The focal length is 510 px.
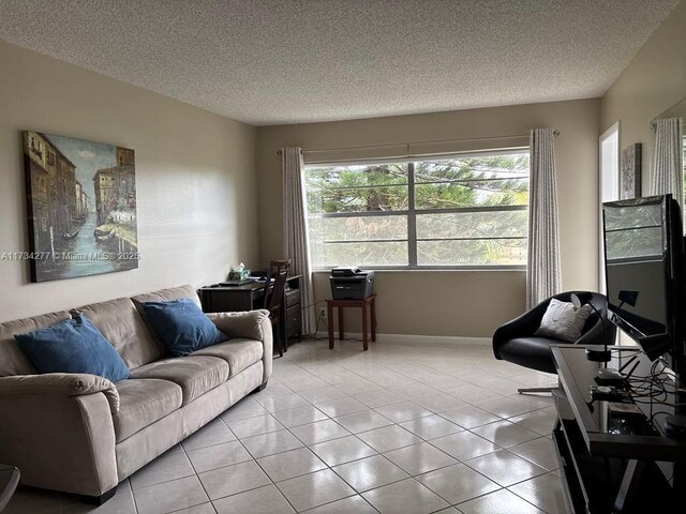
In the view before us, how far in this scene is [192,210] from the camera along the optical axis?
488cm

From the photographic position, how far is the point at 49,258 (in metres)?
3.31

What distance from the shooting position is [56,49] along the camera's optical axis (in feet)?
10.7

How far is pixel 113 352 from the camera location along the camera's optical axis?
3.14 meters

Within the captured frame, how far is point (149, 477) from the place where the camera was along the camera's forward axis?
2.76m

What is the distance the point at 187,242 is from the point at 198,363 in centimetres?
171

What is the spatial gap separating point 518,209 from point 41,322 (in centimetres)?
441

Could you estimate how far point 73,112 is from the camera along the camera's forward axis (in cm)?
355

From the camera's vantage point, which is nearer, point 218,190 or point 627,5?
point 627,5

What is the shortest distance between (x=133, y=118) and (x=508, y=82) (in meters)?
3.12

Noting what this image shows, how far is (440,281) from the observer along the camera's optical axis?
558cm

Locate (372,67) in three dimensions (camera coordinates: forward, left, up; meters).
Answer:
(3.79, -0.22, 1.41)

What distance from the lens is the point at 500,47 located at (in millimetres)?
3422

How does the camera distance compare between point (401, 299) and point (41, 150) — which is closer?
point (41, 150)

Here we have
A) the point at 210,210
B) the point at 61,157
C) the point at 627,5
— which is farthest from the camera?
the point at 210,210

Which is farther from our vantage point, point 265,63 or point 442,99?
point 442,99

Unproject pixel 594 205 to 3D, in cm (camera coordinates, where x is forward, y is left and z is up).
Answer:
(507, -249, 52)

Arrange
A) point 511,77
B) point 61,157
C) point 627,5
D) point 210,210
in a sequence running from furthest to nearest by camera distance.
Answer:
point 210,210, point 511,77, point 61,157, point 627,5

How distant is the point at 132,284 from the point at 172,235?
67 centimetres

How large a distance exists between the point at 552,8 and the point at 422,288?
3320mm

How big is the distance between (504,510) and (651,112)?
8.65 feet

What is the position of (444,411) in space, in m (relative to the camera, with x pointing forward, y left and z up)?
(3.59, -0.71, -1.09)

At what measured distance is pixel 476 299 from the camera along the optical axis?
546cm
